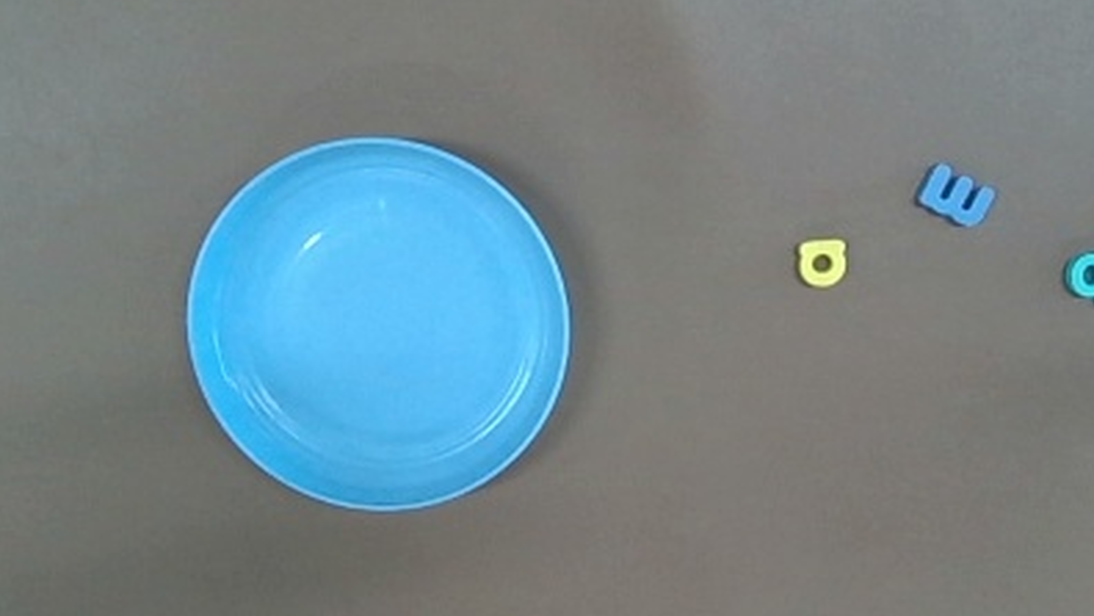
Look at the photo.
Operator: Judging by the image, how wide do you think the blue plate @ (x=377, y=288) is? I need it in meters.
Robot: 0.197 m.
